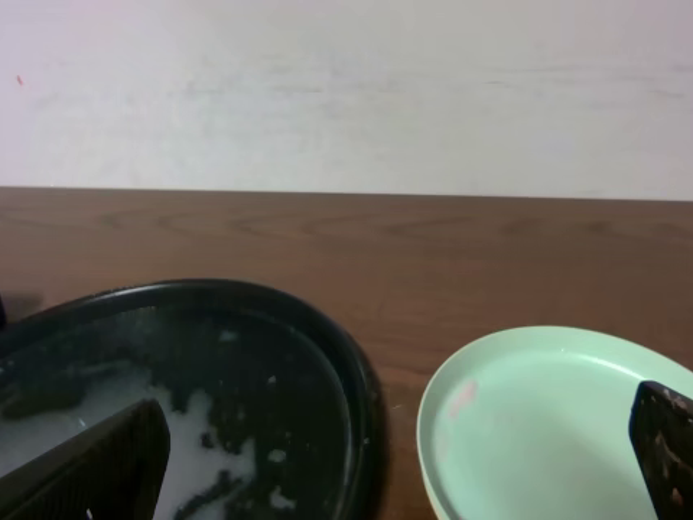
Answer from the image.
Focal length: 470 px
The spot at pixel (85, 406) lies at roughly 13.6 inches from the camera.
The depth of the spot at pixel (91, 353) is 15.6 inches.
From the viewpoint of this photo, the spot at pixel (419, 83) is 21.6 inches away.
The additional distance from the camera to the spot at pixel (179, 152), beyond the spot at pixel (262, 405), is 14.3 inches.
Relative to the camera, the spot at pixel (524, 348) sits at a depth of 12.5 inches.
